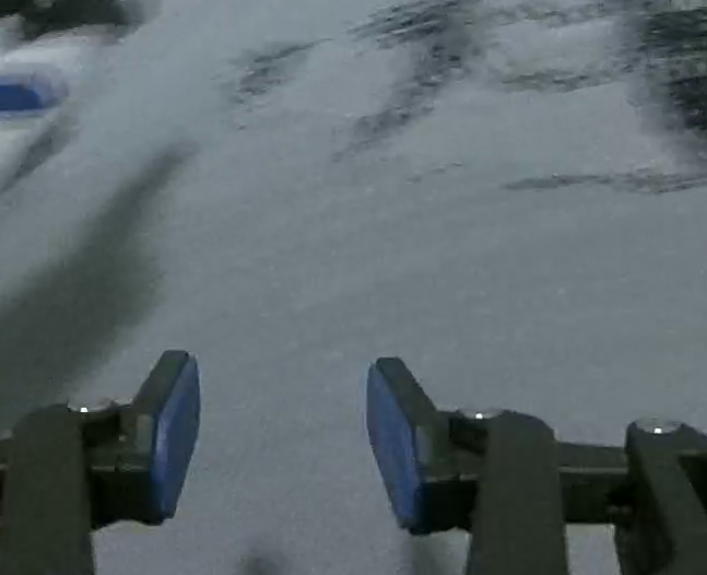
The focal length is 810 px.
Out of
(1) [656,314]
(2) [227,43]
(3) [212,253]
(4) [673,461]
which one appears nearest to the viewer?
(4) [673,461]

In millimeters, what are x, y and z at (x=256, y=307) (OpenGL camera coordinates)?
(-29, -6, -243)

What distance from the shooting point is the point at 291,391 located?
22.3cm

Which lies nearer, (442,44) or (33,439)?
(33,439)

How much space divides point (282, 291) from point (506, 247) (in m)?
0.068

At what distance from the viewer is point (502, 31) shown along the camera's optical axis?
29.4cm

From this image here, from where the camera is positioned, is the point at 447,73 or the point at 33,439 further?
the point at 447,73

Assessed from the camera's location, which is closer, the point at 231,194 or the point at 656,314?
the point at 656,314

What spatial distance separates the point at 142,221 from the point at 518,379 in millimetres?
140

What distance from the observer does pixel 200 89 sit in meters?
0.309

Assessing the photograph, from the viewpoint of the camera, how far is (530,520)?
0.074 metres

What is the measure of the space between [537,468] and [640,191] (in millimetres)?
175

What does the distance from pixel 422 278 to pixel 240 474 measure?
0.251ft

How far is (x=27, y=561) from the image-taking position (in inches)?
2.50

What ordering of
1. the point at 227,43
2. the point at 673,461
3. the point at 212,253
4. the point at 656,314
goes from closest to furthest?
1. the point at 673,461
2. the point at 656,314
3. the point at 212,253
4. the point at 227,43

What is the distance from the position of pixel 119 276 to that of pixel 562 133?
0.153 meters

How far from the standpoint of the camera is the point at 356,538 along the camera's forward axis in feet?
0.637

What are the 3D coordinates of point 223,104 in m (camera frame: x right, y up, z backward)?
(-0.049, 0.070, -0.302)

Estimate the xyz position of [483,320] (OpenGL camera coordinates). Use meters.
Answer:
(0.036, -0.010, -0.224)

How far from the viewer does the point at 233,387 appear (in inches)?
8.92

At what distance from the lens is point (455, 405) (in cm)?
21.1

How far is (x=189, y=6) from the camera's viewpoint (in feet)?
1.136

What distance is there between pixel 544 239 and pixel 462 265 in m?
0.026
